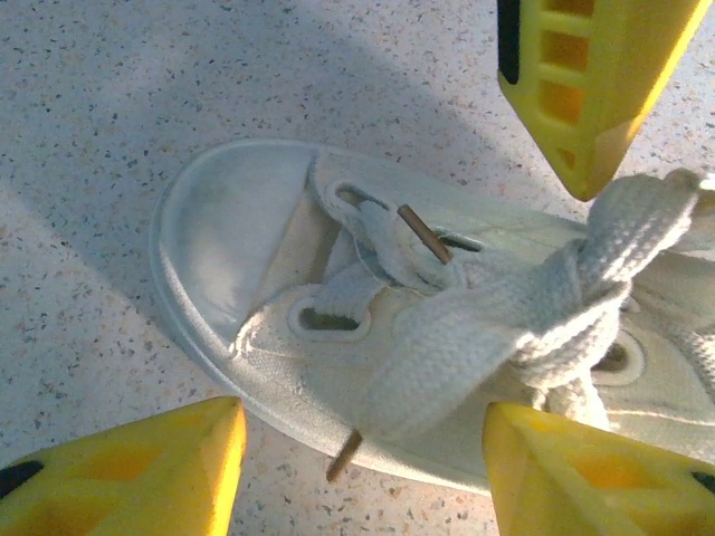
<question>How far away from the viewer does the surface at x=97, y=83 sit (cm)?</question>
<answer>I'd estimate 20.9 cm.</answer>
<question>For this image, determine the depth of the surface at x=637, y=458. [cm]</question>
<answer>About 6.7 cm from the camera.</answer>
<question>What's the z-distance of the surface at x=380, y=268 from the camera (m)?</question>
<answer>Approximately 0.116 m.</answer>
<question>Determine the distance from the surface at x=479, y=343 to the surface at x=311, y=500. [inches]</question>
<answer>Somewhere around 4.2 in.</answer>
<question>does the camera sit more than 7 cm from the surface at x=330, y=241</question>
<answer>yes</answer>
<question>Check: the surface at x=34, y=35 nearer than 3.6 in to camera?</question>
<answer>no</answer>
